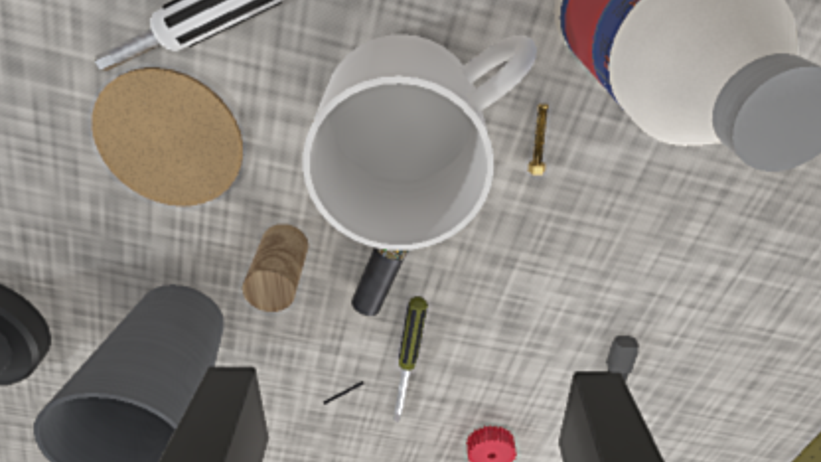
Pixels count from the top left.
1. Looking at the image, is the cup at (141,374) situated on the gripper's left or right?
Left.
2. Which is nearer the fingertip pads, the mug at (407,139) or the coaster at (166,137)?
The mug.
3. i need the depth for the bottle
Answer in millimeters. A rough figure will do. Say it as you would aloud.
One hundred seventy-five millimetres.
